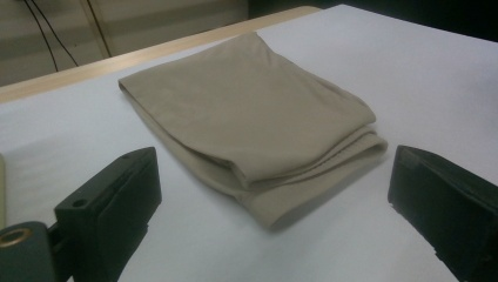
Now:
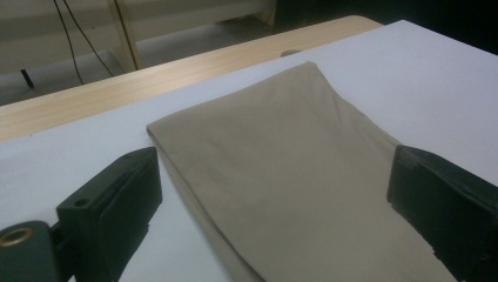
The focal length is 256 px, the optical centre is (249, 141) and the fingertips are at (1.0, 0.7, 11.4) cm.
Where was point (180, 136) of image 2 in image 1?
[145, 85]
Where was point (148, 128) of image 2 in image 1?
[119, 82]
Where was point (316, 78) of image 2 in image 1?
[255, 40]
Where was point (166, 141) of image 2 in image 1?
[134, 89]
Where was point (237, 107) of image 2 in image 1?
[190, 63]
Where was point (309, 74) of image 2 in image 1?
[249, 38]
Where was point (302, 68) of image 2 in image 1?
[244, 35]
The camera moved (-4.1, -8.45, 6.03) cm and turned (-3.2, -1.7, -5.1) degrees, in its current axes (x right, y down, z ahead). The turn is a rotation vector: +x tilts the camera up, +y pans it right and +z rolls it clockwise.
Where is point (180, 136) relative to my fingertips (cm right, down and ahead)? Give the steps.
In image 1: (145, 85)
Lens distortion: small
Without the rotation = (145, 85) rotated by (3.2, 1.7, 5.1) degrees = (158, 62)
Shift in y = 62 - 136 = -74 px
Pixels from centre = 62 - 141 = -79 px
Depth = (focal length * move down - pixels from centre * move ahead) / shift = (256 * (-8.45) - (-79) * 6.03) / (-74) = (-2163.2 - (-476.37)) / (-74) = -1686.83 / (-74) = 22.8 cm
Right of the camera = (x - centre x) * depth / focal length = (180 - 249) * 22.8 / 256 = -6.1 cm
Down from the camera = (y - centre y) * depth / focal length = (136 - 141) * 22.8 / 256 = -0.4 cm
From the fingertips = (right, down, depth) - fingertips = (-6.1, -0.4, 22.8) - (1.0, 0.7, 11.4) = (-7.1, -1.1, 11.4) cm
If I closed now, would that point be between the fingertips? no
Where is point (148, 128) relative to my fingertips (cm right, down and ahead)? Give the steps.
In image 1: (119, 82)
Lens distortion: small
Without the rotation = (119, 82) rotated by (3.2, 1.7, 5.1) degrees = (133, 57)
Shift in y = 57 - 128 = -71 px
Pixels from centre = 57 - 141 = -84 px
Depth = (focal length * move down - pixels from centre * move ahead) / shift = (256 * (-8.45) - (-84) * 6.03) / (-71) = (-2163.2 - (-506.52)) / (-71) = -1656.68 / (-71) = 23.3 cm
Right of the camera = (x - centre x) * depth / focal length = (148 - 249) * 23.3 / 256 = -9.2 cm
Down from the camera = (y - centre y) * depth / focal length = (128 - 141) * 23.3 / 256 = -1.2 cm
From the fingertips = (right, down, depth) - fingertips = (-9.2, -1.2, 23.3) - (1.0, 0.7, 11.4) = (-10.2, -1.9, 11.9) cm
If I closed now, would that point be between the fingertips? no
